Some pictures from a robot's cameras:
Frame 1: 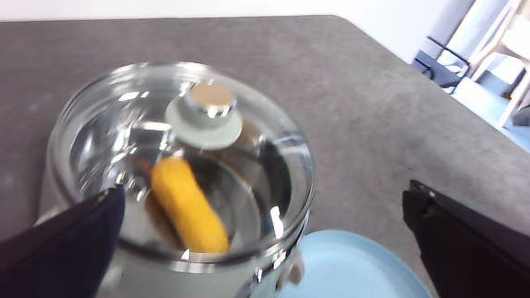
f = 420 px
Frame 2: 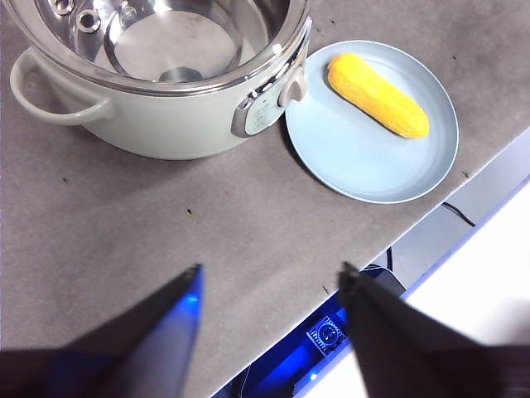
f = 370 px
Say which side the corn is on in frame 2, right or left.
Right
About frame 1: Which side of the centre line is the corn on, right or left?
Left
